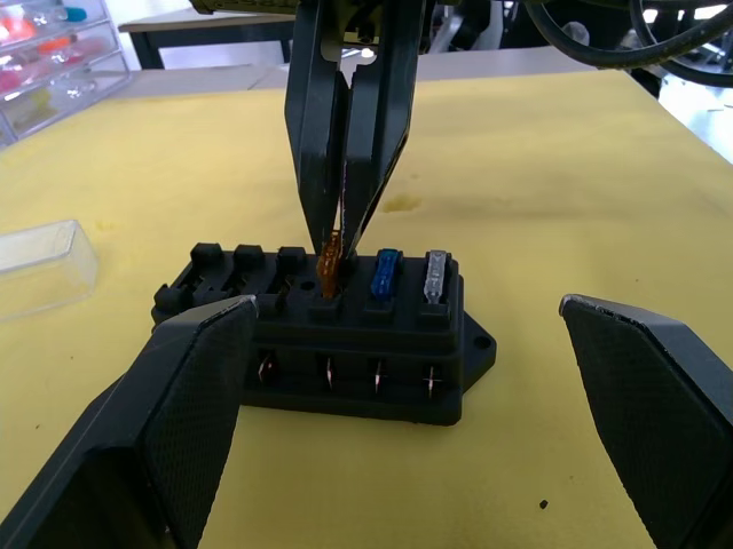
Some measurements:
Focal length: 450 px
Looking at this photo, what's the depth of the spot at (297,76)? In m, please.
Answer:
0.119 metres
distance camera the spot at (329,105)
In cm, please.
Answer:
11.6 centimetres
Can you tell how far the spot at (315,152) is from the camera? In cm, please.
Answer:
12.0 centimetres
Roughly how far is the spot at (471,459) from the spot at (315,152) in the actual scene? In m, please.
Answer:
0.091 metres
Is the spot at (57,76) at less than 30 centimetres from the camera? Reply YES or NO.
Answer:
NO
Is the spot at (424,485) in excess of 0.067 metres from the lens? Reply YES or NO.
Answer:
YES
